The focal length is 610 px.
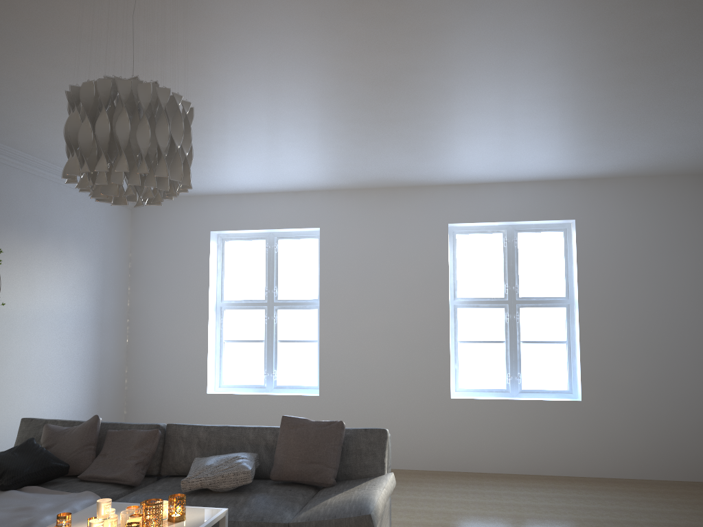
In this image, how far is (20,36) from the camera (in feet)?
9.79

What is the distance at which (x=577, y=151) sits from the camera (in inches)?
193

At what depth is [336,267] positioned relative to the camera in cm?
622

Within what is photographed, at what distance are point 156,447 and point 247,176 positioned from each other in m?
2.75

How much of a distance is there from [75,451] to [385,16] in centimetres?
319

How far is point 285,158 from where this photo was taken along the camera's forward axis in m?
5.13

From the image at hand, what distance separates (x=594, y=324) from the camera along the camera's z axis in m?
5.71

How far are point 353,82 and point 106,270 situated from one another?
3.84 metres

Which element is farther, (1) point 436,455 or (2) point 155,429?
(1) point 436,455

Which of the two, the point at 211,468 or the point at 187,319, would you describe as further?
the point at 187,319

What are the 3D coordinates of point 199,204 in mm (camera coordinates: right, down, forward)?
(-1638, -736, 6556)

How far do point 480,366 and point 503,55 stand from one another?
142 inches

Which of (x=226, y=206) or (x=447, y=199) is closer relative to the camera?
(x=447, y=199)

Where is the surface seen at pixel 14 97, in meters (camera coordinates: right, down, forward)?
(-2.09, -1.09, 3.77)

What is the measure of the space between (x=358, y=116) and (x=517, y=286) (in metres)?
2.81

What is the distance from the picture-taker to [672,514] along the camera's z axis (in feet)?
14.7

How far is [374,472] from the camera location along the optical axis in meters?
3.66

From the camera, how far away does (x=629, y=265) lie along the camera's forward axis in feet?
18.7

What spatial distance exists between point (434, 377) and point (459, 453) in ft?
2.45

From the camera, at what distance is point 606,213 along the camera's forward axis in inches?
228

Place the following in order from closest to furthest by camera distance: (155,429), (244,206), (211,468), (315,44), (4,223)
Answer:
(315,44), (211,468), (155,429), (4,223), (244,206)

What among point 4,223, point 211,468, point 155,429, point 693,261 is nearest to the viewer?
point 211,468

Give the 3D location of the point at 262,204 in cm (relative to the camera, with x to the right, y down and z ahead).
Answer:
(-94, -73, 643)
